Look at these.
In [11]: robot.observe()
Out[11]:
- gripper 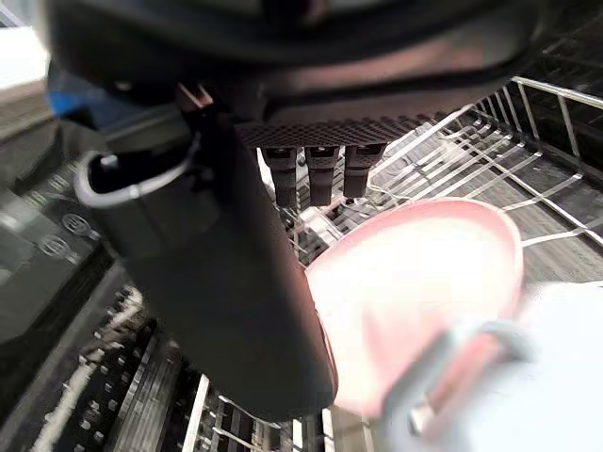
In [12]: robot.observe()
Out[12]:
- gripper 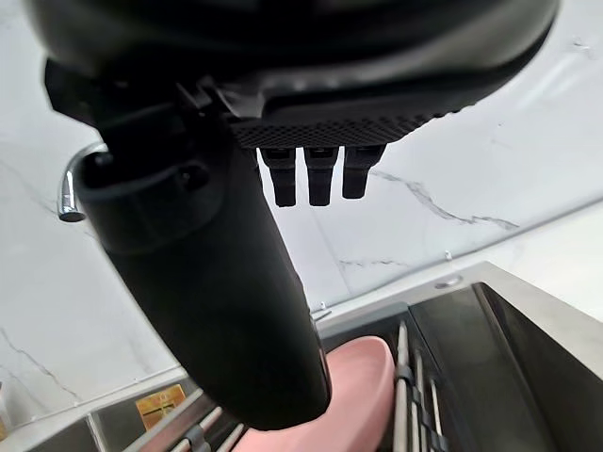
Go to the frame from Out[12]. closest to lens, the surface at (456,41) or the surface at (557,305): the surface at (456,41)
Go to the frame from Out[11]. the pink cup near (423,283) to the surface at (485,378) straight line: 124 millimetres
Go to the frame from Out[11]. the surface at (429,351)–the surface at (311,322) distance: 79 millimetres
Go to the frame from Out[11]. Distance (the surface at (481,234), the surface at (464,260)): 23 millimetres
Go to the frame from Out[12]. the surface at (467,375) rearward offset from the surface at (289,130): 188 millimetres
